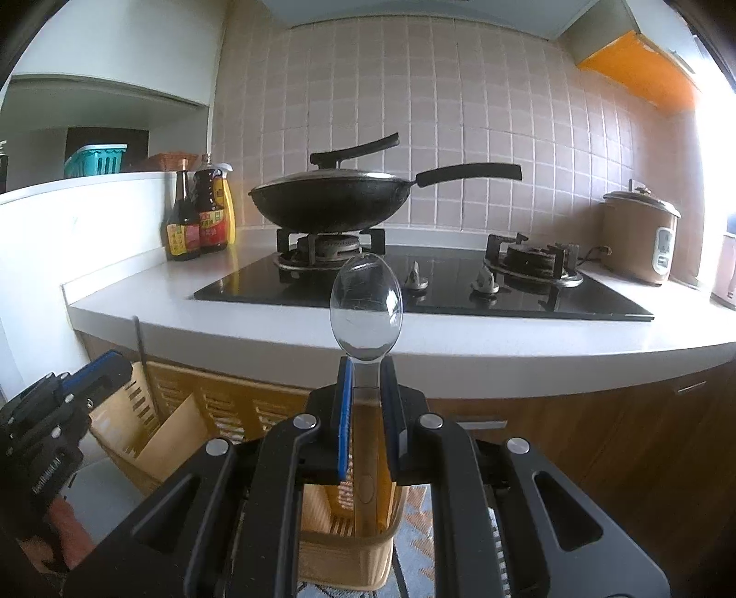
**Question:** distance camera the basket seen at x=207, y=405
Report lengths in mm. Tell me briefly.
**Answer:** Approximately 150 mm.

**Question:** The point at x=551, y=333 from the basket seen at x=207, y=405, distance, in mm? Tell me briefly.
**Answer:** It's about 323 mm.

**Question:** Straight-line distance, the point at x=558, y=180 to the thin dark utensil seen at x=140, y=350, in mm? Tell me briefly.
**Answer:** I'd say 1048 mm.

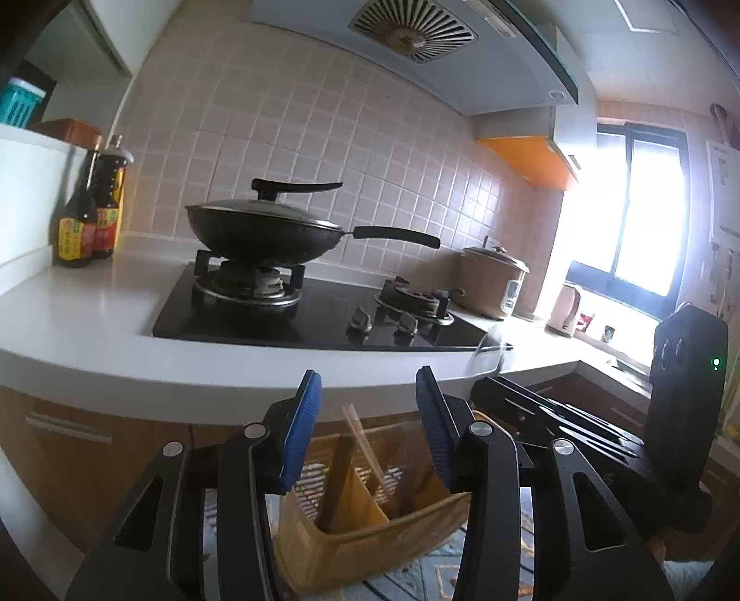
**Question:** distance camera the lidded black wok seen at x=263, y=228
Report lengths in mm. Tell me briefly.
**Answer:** Approximately 382 mm.

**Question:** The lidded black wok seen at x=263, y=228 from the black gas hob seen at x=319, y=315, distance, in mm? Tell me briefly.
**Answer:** It's about 182 mm.

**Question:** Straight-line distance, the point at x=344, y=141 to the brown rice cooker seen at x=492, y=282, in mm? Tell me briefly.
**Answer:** I'd say 689 mm.

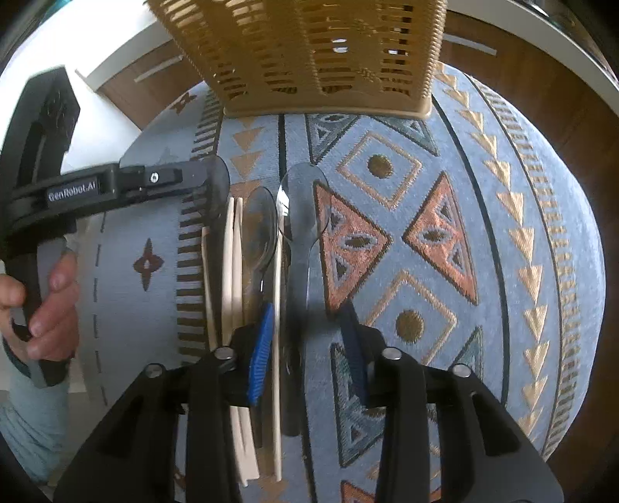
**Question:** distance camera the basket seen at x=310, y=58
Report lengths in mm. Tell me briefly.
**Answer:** Approximately 117 mm.

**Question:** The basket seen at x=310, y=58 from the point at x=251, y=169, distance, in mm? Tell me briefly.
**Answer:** It's about 91 mm.

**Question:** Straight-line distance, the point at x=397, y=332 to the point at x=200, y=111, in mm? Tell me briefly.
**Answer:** I'd say 267 mm.

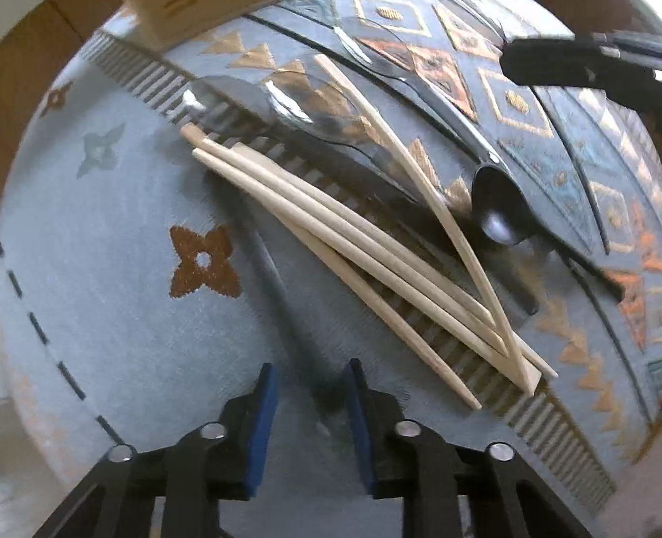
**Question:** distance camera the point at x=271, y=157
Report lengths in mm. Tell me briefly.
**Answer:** Approximately 144 mm.

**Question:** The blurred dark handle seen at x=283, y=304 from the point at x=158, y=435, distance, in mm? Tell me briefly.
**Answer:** It's about 96 mm.

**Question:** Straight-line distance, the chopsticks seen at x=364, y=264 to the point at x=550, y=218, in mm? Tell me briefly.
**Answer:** I'd say 120 mm.

